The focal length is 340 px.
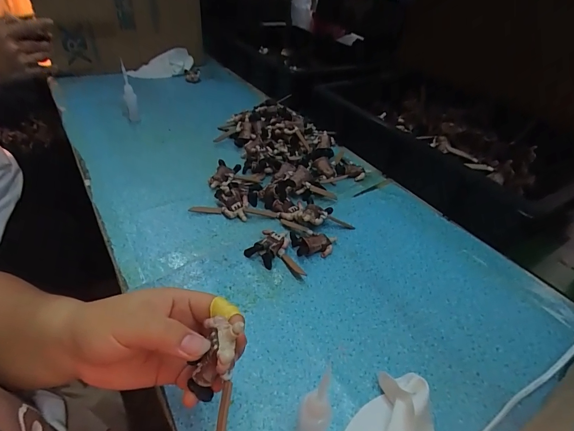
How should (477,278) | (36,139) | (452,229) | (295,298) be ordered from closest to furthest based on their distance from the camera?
(295,298), (477,278), (452,229), (36,139)

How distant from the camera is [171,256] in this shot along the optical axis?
0.42m

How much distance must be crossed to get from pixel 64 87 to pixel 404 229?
71.7 centimetres

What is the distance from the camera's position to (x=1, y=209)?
0.63m

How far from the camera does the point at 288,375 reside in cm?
31.4

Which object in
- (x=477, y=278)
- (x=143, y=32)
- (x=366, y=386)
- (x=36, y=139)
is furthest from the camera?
(x=36, y=139)

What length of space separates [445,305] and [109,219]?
43.1 cm

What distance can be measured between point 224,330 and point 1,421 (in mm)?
151

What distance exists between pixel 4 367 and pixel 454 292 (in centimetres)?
44.1

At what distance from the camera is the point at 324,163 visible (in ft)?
1.84

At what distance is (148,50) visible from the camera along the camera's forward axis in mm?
950

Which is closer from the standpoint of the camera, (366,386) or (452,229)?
(366,386)

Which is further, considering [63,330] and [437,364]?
[437,364]

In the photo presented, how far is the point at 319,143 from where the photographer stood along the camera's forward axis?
0.60 metres

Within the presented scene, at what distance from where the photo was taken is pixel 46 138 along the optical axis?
40.76 inches

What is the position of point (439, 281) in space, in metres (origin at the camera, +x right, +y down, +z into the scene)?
(0.185, 0.080, 0.415)

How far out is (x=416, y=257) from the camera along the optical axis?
0.44m

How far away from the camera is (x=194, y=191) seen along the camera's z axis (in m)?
0.51

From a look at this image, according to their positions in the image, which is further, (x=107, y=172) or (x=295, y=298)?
(x=107, y=172)

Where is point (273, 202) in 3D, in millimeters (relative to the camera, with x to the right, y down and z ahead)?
(-19, -18, 478)

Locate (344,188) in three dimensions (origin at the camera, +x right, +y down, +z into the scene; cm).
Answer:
(9.2, -4.3, 54.4)

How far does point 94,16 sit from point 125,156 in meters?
0.47

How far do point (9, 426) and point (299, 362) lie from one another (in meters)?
0.22
